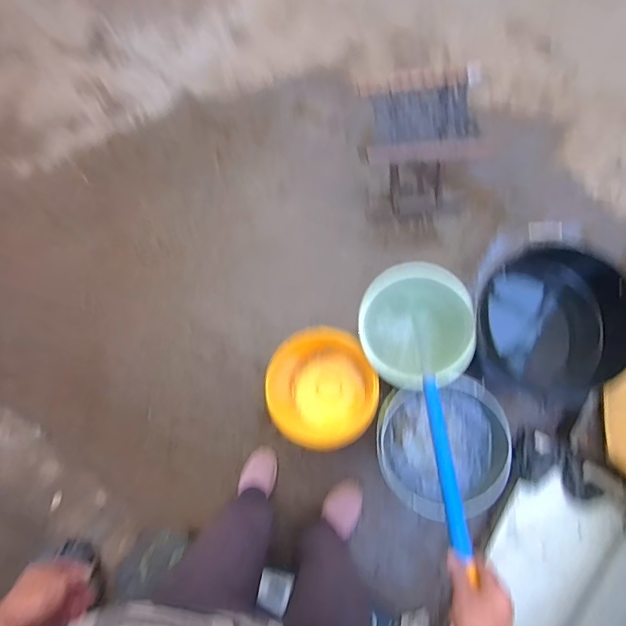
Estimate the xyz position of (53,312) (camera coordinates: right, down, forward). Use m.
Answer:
(-0.824, -0.001, 1.398)

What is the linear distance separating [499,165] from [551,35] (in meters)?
0.51

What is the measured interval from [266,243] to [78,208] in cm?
64.9

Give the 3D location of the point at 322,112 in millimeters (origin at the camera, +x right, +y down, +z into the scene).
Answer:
(35, -654, 1380)

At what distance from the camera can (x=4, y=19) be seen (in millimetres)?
1651

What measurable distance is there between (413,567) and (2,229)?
1684 mm

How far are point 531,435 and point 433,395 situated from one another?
1.755 ft

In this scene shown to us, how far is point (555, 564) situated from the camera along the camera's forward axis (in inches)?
40.37

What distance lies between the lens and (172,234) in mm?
1397

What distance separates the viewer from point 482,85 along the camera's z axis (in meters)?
1.37

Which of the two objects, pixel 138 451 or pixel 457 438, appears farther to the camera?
pixel 138 451

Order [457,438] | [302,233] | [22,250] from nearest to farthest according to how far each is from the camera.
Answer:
[457,438]
[302,233]
[22,250]

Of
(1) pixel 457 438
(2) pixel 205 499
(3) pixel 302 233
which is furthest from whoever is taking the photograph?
(3) pixel 302 233

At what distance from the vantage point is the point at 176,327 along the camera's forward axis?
1.34 metres

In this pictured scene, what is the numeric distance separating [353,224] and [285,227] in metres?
0.21

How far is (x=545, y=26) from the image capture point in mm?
1405

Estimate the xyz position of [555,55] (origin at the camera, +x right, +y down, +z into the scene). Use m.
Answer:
(0.840, -0.886, 1.403)

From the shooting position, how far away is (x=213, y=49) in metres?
1.55

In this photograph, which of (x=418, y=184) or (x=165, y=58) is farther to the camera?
(x=165, y=58)

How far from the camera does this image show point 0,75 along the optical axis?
1.59 m

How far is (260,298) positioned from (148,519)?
696 mm

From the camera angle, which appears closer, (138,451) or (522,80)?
(138,451)

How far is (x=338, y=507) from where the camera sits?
1157mm
